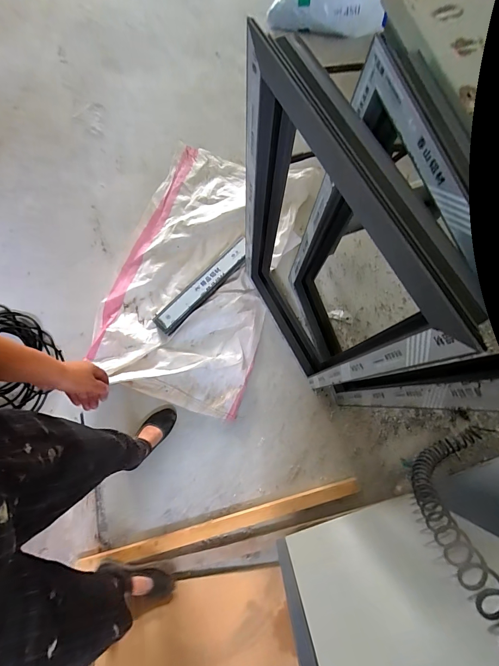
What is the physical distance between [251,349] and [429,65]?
0.950 metres

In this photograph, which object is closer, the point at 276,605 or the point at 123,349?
the point at 276,605

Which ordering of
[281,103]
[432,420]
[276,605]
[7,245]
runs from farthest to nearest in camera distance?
[7,245] > [432,420] > [276,605] > [281,103]

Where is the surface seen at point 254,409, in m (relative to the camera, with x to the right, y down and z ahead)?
(0.020, 0.285, 1.233)

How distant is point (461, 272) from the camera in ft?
1.437

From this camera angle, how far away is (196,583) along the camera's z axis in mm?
1095

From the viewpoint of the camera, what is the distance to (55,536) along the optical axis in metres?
1.095

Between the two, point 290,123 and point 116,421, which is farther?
point 116,421

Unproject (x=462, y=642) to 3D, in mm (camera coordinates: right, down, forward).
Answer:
(301, 437, 480)

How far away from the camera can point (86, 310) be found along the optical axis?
129.7 cm

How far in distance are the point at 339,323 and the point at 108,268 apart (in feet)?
3.146

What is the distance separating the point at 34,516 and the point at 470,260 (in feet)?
2.282

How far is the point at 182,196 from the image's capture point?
137.3 centimetres

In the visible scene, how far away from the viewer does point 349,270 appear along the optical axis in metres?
1.355

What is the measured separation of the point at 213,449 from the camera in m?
1.217

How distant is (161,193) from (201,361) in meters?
0.727

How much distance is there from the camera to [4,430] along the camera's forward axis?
444 mm

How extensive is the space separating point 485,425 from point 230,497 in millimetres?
948

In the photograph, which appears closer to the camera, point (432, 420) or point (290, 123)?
point (290, 123)

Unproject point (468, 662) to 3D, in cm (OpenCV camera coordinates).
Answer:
(29.1, 43.6, 45.0)

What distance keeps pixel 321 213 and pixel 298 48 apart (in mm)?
371

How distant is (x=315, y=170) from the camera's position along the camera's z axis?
4.399ft

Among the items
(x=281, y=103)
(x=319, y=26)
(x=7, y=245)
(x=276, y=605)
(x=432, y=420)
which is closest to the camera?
(x=281, y=103)
